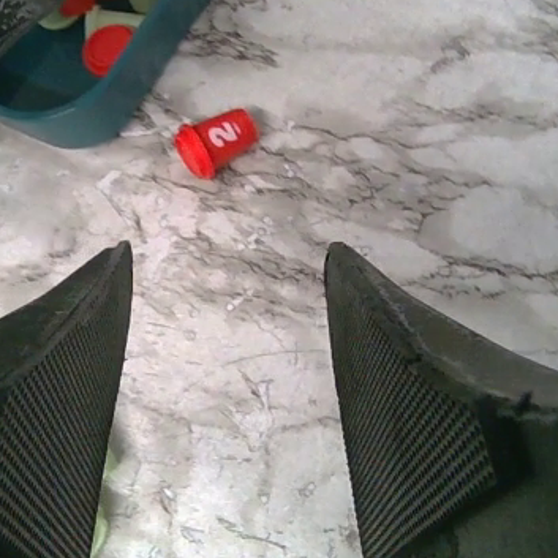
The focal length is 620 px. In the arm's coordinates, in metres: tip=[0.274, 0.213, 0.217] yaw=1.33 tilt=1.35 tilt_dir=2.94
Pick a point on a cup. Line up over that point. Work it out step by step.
Cup: pixel (211, 144)
Spot straight below the gripper: (292, 394)
Offset right in the image ~ -0.037 m
Offset up in the image ~ 0.134 m
Image right, in the arm's axes = (cos(yaw), sin(yaw)) = (cos(1.33), sin(1.33)) = (0.238, 0.971)
Image up, in the arm's axes = (-sin(yaw), cos(yaw)) = (-0.971, 0.238)
Move = offset right * image right + offset up * image up = -0.037 * (0.238, 0.971) + 0.134 * (-0.971, 0.238) = (-0.139, -0.004) m
Target = tip + move = (0.274, 0.213) + (-0.139, -0.004) = (0.135, 0.209) m
Distance to move = sqrt((-0.139)**2 + (-0.004)**2) = 0.139 m
Already lined up (within 0.02 m)? 0.139 >= 0.02, so no
